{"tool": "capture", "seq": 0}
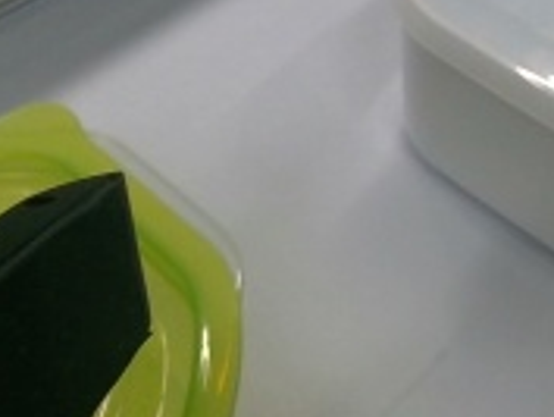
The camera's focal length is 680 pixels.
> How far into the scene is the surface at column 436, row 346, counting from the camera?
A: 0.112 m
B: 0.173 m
B: 0.173 m
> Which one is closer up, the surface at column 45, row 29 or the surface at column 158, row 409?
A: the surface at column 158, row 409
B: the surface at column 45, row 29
A: the surface at column 158, row 409
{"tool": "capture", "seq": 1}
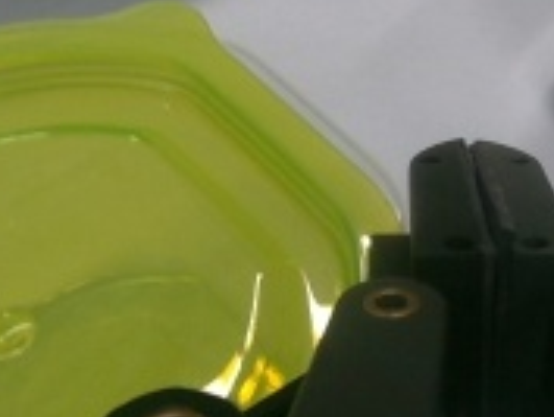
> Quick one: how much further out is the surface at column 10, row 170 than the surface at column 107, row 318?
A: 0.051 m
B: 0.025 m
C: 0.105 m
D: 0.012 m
B: 0.025 m
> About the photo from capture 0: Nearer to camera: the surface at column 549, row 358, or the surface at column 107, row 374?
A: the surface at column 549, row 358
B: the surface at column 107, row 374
B: the surface at column 107, row 374
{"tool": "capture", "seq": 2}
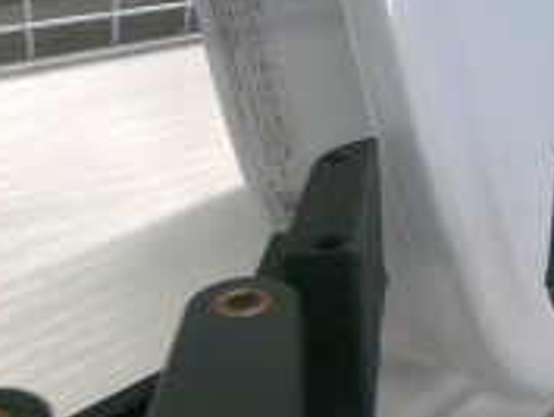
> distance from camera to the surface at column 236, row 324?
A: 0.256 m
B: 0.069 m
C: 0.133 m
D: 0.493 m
B: 0.069 m
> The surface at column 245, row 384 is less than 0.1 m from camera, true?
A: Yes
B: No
A: Yes
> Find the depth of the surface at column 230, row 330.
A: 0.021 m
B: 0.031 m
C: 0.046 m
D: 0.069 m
D: 0.069 m
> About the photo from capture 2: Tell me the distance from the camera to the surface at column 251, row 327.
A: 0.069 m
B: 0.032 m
A: 0.069 m
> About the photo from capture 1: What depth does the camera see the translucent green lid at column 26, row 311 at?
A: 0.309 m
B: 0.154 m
B: 0.154 m
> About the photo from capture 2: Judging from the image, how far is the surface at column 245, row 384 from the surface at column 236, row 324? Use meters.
0.010 m
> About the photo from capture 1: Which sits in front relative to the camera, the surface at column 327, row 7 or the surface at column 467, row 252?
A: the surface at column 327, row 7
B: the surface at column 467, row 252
B: the surface at column 467, row 252
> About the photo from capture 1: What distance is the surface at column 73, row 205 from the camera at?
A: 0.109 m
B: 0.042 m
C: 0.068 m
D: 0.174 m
D: 0.174 m
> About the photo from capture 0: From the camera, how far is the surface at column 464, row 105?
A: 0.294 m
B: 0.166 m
B: 0.166 m
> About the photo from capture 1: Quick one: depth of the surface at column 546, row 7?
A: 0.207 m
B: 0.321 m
A: 0.207 m
